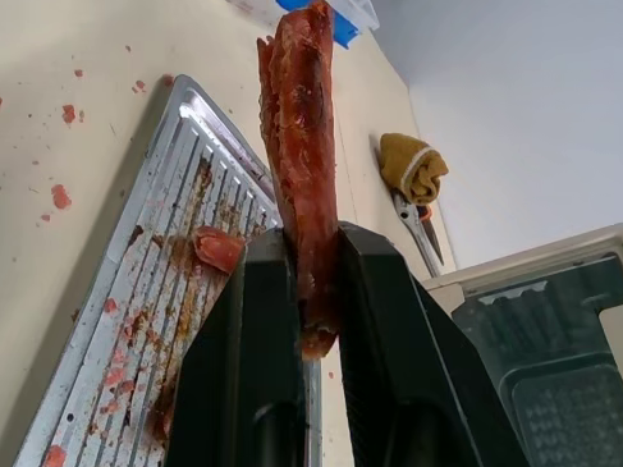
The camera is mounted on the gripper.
The actual length of the reddish-brown sausage is close to 7 cm.
The reddish-brown sausage measures 1 cm across.
The estimated depth of the reddish-brown sausage from the camera is 9 cm.
